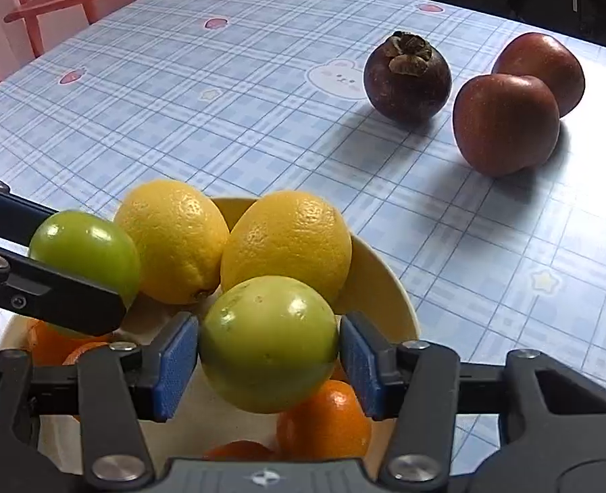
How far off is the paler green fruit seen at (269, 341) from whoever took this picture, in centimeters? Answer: It's about 13.4 centimeters away.
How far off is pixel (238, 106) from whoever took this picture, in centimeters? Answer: It's about 37.6 centimeters away.
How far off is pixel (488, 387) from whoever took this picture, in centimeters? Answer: It's about 9.1 centimeters away.
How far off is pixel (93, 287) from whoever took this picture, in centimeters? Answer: It's about 15.5 centimeters away.
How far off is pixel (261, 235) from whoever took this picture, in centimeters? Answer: It's about 20.8 centimeters away.
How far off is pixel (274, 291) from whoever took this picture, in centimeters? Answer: It's about 14.2 centimeters away.
